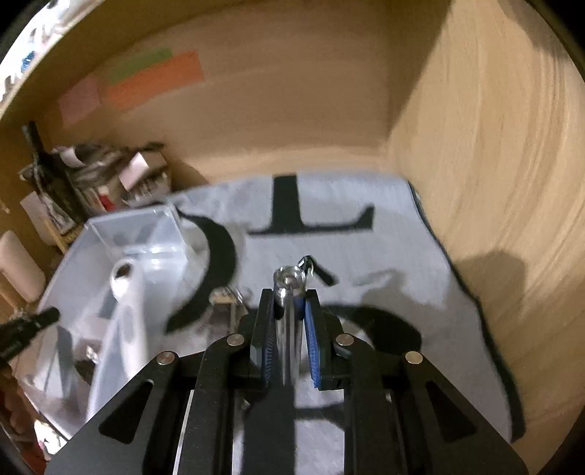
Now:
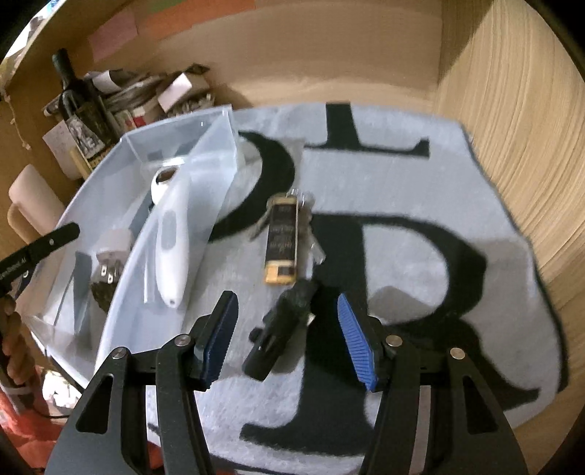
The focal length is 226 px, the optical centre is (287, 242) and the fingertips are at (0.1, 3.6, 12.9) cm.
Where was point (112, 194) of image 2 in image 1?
[84, 278]
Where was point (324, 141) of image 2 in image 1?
[268, 225]
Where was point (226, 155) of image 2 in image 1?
[176, 247]
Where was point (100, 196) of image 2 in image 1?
[74, 279]
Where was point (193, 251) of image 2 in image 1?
[152, 343]
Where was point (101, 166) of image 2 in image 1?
[72, 252]
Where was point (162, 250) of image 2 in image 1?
[126, 342]
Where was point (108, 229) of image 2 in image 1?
[83, 309]
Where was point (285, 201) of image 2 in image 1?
[222, 300]
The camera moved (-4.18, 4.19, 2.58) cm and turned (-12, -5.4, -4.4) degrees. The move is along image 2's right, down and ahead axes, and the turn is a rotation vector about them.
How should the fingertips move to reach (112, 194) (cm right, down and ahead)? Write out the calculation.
Match in image 1: (84, 278)
Lens distortion: too large to triangulate
Estimated depth ≈ 21.6 cm
Right of the camera ≈ -22.0 cm
Down from the camera ≈ -6.0 cm
Offset = (right, down, depth) - fingertips = (-22.0, -6.0, 21.6) - (0.1, 3.6, 12.9) = (-22.1, -9.6, 8.7) cm
Would the fingertips close on that exact spot? no
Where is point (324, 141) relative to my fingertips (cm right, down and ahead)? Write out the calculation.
Match in image 1: (268, 225)
Lens distortion: too large to triangulate
Estimated depth ≈ 26.6 cm
Right of the camera ≈ 4.8 cm
Down from the camera ≈ -12.8 cm
Offset = (right, down, depth) - fingertips = (4.8, -12.8, 26.6) - (0.1, 3.6, 12.9) = (4.7, -16.4, 13.7) cm
Would the fingertips close on that exact spot? no
